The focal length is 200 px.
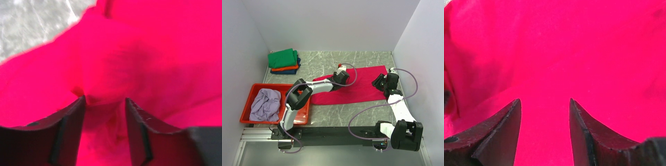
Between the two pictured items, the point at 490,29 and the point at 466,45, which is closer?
the point at 490,29

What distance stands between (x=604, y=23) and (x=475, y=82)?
22.2cm

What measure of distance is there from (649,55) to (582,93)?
3.45 inches

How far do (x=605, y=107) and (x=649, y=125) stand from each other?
0.169ft

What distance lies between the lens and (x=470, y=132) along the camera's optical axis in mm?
86

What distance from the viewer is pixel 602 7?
9.18 inches

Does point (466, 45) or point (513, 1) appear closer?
point (513, 1)

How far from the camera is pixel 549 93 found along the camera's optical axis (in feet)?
0.89

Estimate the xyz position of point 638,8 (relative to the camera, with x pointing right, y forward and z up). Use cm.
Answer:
(9.1, 21.6, 8.2)

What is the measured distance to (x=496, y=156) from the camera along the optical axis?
0.283ft

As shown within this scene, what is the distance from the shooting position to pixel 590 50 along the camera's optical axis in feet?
0.79

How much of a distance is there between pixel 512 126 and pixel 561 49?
0.522 ft

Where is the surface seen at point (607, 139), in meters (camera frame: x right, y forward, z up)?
(0.020, 0.077, -0.022)

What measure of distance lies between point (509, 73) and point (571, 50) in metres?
0.10

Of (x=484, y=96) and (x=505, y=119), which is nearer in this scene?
(x=505, y=119)

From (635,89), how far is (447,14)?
13.27 inches

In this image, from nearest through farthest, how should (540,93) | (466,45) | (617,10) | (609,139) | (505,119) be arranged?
(609,139) < (505,119) < (617,10) < (540,93) < (466,45)

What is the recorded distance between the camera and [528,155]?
29.1cm

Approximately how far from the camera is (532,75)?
279 millimetres

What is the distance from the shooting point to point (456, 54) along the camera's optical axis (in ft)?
1.12

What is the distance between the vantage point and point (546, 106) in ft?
0.90

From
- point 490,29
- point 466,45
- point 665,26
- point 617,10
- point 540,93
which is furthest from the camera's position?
point 466,45

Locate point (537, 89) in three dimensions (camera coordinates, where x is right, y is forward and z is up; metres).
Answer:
(-0.025, 0.278, -0.009)
